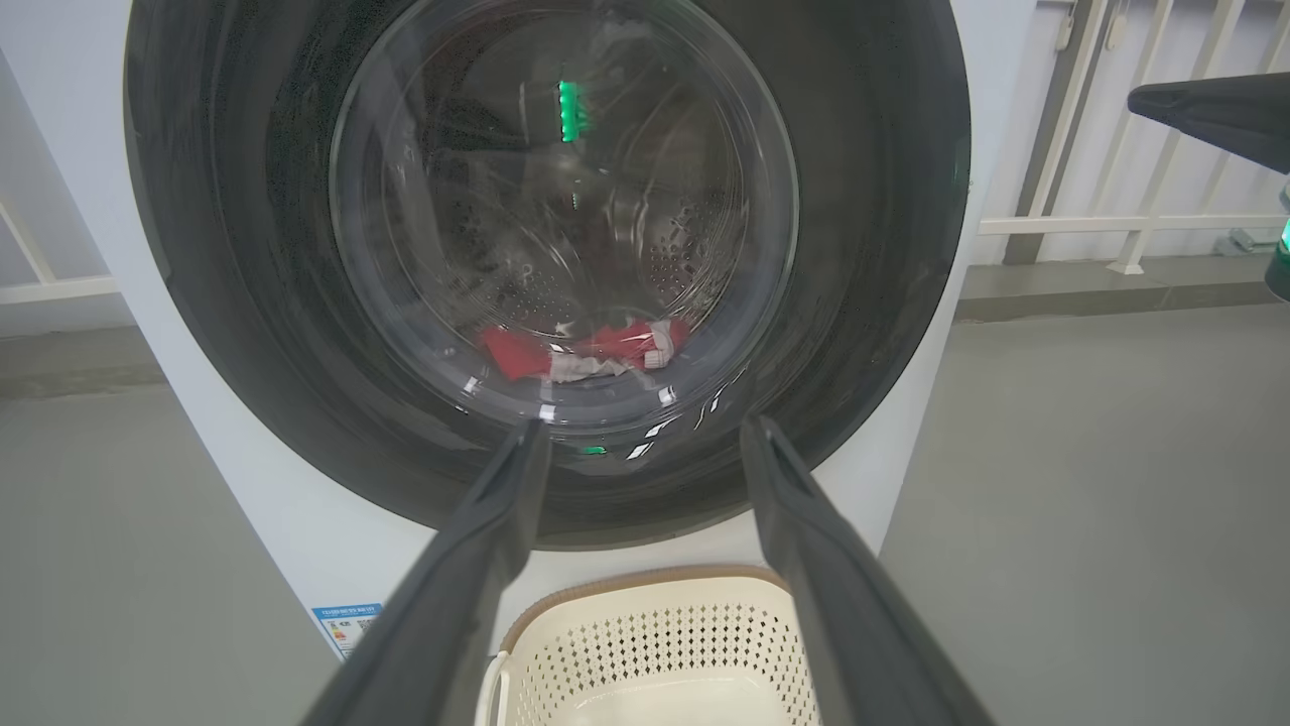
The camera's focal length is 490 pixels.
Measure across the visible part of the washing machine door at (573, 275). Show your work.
Actual size ≈ 46.9 cm
Edge pixels: (161, 275), (948, 275)
Size in pixels = 948 - 161 = 787 px
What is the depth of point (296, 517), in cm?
40.9
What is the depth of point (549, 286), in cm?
41.5
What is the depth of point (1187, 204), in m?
1.306
